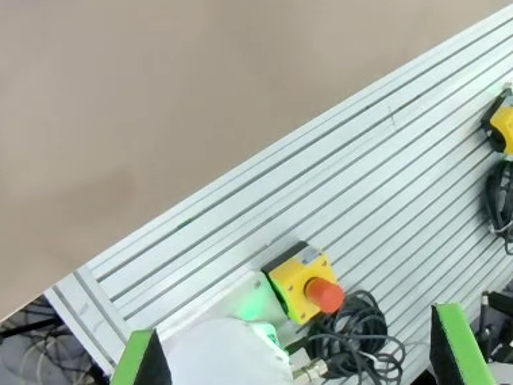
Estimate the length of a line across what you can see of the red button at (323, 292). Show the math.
Real span ≈ 5.1 cm
Edges: (309, 280), (340, 306)
Apparent span = sqrt((340 - 309)^2 + (306 - 280)^2) = 40 px
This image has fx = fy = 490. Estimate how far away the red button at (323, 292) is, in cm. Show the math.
Depth = focal length * real span / apparent span = 490 * 5.1 / 40 = 62.5 cm
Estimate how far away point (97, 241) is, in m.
0.387
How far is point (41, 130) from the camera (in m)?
0.345
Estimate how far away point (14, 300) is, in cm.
35.5
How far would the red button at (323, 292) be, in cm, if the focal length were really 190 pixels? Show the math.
Depth = focal length * real span / apparent span = 190 * 5.1 / 40 = 24.2 cm
